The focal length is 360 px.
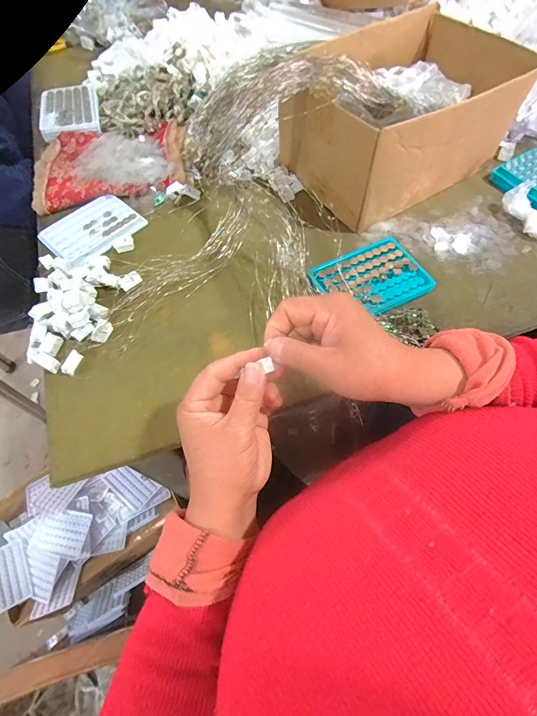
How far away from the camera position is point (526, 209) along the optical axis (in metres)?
0.497

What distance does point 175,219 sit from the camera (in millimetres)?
551

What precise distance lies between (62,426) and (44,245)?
0.935ft

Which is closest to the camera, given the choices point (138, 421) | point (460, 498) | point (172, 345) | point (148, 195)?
point (460, 498)

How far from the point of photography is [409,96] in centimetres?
46.4

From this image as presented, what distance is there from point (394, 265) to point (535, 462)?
1.021 feet

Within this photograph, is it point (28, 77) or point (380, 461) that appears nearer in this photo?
point (380, 461)

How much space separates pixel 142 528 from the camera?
881mm

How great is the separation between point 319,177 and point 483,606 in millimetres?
513

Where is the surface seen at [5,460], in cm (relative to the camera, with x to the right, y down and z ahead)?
(-84.7, 33.1, 117.1)

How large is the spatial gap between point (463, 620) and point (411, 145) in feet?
1.521

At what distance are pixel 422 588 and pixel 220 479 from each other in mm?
150

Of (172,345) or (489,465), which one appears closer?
(489,465)

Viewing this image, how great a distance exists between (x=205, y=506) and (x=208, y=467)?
0.099 feet

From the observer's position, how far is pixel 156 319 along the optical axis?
45.6cm

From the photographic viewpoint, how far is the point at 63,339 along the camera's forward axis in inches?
17.42

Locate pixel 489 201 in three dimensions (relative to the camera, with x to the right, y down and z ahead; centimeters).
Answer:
(33.0, -23.4, 54.3)

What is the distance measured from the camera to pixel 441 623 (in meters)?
0.162

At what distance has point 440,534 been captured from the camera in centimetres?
19.0

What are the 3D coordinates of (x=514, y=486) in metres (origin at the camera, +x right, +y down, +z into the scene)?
(0.132, 0.069, 0.196)

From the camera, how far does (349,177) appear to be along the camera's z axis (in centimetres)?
46.3

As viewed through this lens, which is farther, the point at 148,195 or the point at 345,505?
the point at 148,195

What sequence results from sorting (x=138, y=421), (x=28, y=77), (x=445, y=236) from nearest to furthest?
(x=138, y=421), (x=445, y=236), (x=28, y=77)
